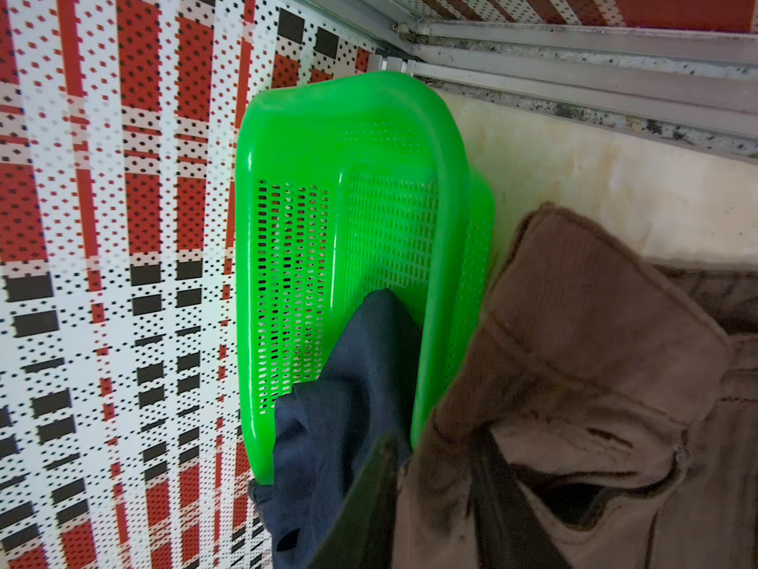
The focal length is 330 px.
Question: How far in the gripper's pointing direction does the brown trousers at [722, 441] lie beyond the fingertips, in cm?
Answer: 4.0 centimeters.

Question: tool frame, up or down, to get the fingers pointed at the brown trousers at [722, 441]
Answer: Down.

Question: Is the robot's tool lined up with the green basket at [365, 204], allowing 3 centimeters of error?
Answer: No.

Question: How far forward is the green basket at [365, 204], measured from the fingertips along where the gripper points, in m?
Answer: 0.261 meters.

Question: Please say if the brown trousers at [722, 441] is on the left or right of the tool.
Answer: Right.

